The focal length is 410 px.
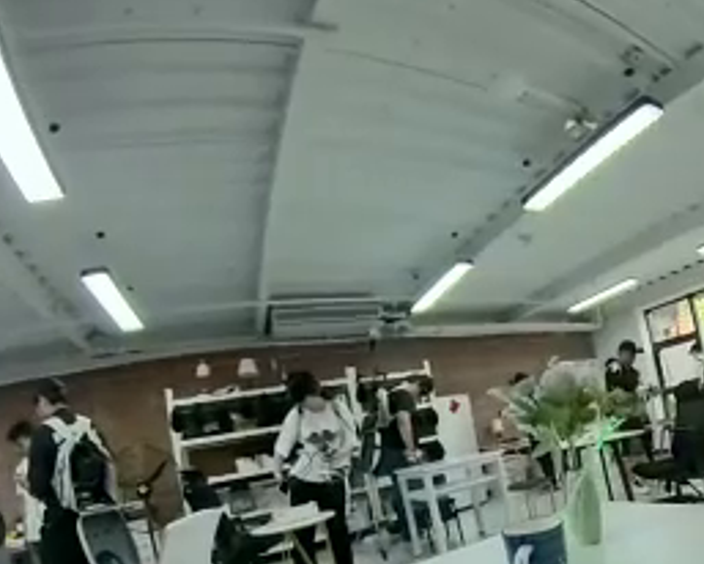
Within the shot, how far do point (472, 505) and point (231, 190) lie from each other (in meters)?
4.807

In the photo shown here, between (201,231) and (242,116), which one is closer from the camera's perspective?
(242,116)

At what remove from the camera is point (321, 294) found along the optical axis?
23.748 ft

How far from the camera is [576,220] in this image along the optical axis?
5.425 meters

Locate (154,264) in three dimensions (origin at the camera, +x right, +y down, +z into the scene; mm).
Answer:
(-2526, -314, 5593)

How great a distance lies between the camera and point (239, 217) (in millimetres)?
5065

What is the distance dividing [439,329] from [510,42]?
487.8 cm

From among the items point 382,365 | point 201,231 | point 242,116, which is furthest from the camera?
point 382,365

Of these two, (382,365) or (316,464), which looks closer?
(316,464)

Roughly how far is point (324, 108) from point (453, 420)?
498.0 cm

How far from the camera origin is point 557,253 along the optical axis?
626.0cm

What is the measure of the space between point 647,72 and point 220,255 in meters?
5.117

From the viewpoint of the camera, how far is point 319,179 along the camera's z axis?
455.8cm

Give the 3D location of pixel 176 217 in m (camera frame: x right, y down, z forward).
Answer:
(-1.923, -0.754, 4.862)

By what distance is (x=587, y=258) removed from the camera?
21.004 feet

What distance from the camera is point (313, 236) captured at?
561.1 centimetres

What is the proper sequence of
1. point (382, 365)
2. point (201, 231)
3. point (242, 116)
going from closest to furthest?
1. point (242, 116)
2. point (201, 231)
3. point (382, 365)

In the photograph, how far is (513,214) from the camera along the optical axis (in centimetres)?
517.9

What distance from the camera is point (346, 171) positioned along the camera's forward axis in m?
4.490

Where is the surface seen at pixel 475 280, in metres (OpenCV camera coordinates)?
(2.032, -0.081, 6.937)

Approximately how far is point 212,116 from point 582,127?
3.122 meters

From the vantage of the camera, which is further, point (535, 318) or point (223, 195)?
point (535, 318)

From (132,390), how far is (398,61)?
605.2 cm
